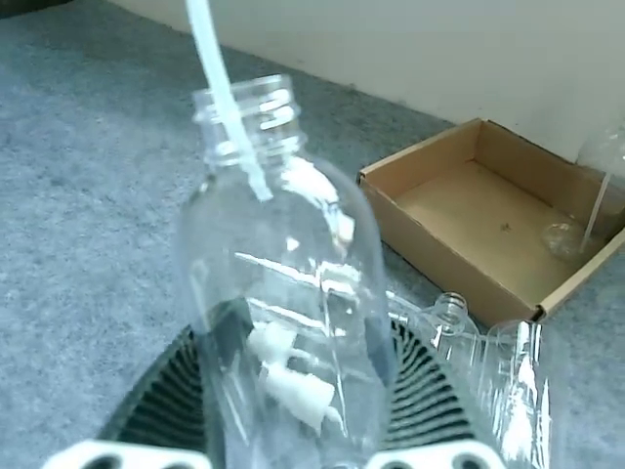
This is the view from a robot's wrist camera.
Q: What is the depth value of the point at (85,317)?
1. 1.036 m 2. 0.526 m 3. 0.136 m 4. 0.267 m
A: 4. 0.267 m
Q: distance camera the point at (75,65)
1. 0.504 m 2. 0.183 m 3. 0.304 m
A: 1. 0.504 m
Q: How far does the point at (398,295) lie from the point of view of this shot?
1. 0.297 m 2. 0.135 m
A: 1. 0.297 m
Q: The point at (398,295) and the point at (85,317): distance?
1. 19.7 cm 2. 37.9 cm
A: 1. 19.7 cm
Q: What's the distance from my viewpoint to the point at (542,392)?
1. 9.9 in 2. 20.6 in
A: 1. 9.9 in
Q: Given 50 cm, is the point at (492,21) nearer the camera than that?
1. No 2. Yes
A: 2. Yes
